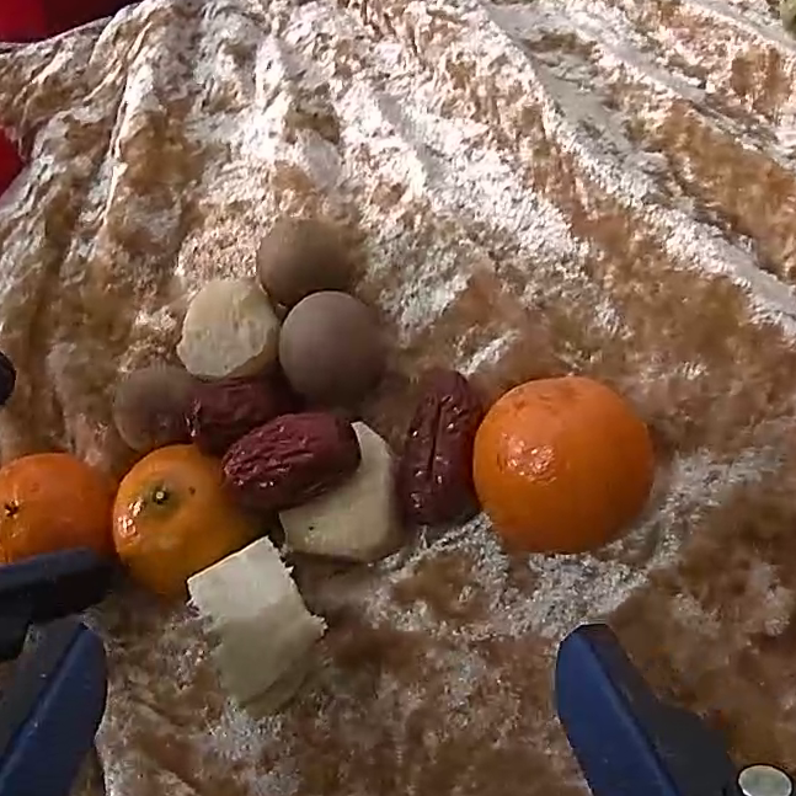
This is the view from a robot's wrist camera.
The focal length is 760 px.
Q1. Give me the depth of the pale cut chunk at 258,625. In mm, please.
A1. Roughly 134 millimetres.

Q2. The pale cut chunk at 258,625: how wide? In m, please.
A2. Roughly 0.020 metres.

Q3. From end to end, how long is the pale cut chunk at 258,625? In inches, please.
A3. Roughly 1.1 inches.

